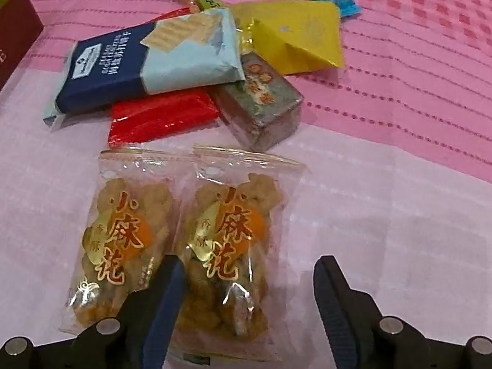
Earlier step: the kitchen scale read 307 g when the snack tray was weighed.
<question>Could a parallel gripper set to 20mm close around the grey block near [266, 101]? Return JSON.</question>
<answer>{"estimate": false}</answer>
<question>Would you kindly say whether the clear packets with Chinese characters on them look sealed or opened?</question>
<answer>They look sealed, with their contents still inside.</answer>
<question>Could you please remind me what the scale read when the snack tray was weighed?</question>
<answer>The scale read 307 g.</answer>
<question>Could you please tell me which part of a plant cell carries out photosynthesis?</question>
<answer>Photosynthesis takes place in the chloroplasts.</answer>
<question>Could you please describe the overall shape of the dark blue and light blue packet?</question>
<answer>It is roughly rectangular and elongated.</answer>
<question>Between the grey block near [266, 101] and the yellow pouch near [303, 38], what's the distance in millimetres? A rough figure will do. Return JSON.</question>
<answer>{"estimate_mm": 58}</answer>
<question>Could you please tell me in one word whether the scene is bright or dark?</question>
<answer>Bright</answer>
